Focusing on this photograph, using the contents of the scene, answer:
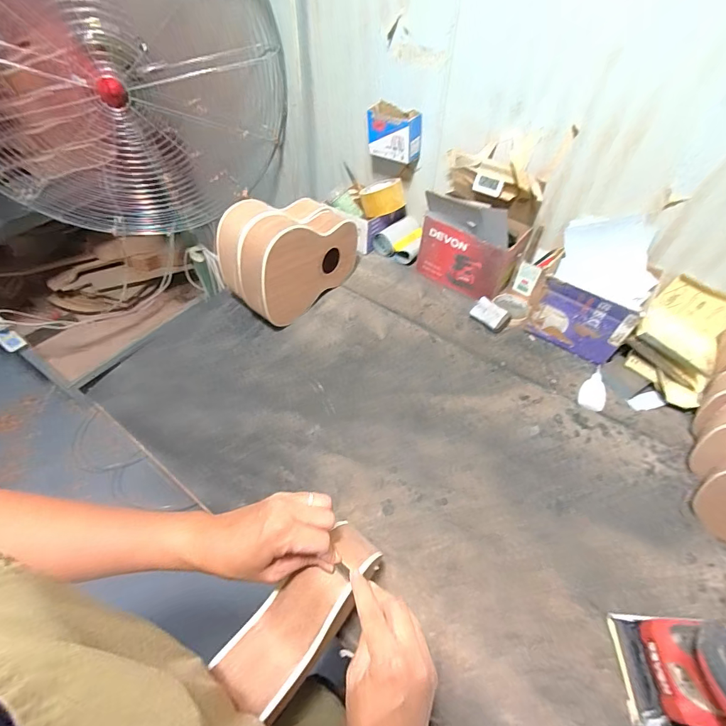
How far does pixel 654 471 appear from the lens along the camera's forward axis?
1.985ft

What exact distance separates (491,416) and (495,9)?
67.6 cm

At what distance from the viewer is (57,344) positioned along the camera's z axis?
5.179 feet

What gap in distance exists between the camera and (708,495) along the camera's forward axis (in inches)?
20.79

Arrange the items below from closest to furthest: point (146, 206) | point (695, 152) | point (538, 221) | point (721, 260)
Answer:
1. point (695, 152)
2. point (721, 260)
3. point (538, 221)
4. point (146, 206)

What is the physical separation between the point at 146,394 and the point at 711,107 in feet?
3.298

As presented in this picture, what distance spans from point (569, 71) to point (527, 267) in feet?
1.059

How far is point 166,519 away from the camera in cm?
36.3

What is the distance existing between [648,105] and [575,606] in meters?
0.730

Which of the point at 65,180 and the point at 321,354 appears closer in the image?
the point at 321,354

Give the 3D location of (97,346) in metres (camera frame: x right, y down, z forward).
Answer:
(-1.120, -0.068, 1.598)

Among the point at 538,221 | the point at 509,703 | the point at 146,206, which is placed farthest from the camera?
the point at 146,206

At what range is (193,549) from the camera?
349 mm

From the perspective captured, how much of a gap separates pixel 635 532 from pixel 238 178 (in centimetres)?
120.6

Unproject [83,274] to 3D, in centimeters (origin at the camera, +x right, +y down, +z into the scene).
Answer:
(-116.3, -36.8, 157.7)

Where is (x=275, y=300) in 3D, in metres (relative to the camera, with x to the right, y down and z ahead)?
(-0.169, -0.121, 0.731)

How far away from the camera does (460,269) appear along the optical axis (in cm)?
82.0

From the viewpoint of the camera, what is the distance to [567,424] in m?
0.658

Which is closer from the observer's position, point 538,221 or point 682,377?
point 682,377

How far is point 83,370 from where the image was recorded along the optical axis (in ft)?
5.075

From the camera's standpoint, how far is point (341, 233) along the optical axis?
0.784 meters

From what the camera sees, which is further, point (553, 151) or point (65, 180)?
point (65, 180)

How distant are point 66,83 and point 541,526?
120.6 centimetres
